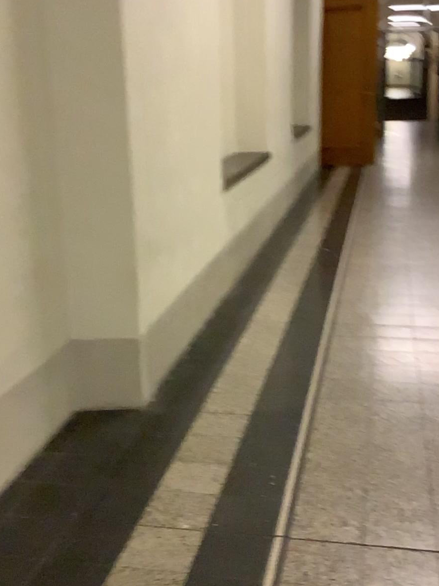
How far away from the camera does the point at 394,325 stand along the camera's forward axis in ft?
13.4

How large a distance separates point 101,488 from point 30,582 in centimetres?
49

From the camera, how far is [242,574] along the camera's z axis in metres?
2.08

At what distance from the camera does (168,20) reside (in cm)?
337

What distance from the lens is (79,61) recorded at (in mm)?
2830

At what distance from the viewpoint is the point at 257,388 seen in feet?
11.0

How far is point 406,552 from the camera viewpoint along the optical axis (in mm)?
2150

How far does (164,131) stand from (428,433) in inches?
64.9

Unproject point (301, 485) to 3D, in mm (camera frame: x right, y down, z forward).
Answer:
(264, 613, 2533)

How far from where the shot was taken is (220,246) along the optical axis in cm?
445

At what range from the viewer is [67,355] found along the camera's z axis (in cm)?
302

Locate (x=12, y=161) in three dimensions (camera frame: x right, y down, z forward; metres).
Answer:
(-0.67, -0.42, 2.55)

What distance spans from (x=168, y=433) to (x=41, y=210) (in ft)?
3.08

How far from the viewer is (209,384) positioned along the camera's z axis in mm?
3393

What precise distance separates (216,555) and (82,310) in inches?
46.5

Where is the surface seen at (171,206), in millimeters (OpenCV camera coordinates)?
(-213, -389, 3532)

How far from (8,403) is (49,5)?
1.39 meters
